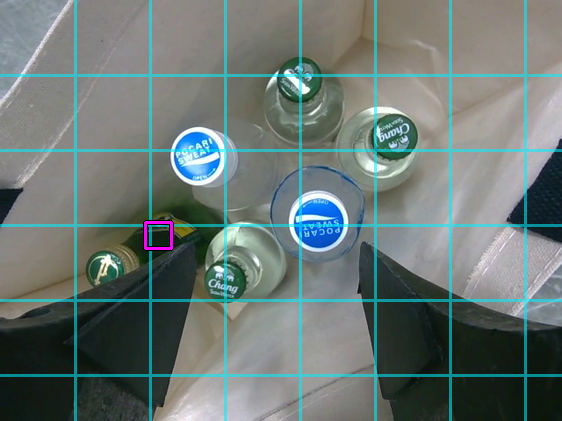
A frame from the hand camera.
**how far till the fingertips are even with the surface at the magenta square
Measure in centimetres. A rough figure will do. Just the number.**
7

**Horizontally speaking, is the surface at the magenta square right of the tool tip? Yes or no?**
No

